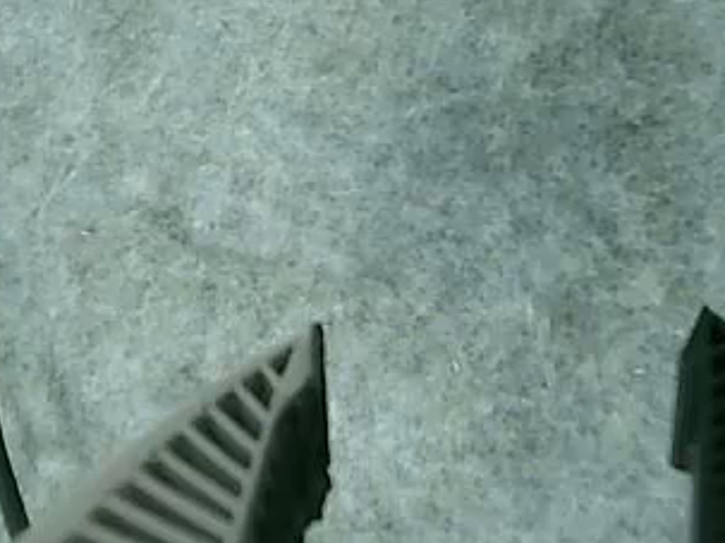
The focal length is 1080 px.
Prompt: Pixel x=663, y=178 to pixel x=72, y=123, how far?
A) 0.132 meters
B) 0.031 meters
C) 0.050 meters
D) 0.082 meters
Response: A

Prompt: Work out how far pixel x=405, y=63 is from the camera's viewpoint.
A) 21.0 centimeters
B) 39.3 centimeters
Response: A

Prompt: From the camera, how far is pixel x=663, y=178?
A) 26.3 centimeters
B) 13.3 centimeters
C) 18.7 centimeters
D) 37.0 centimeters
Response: C

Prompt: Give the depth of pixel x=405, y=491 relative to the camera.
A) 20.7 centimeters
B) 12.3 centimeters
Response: A

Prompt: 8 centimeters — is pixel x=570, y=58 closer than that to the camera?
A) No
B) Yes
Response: A

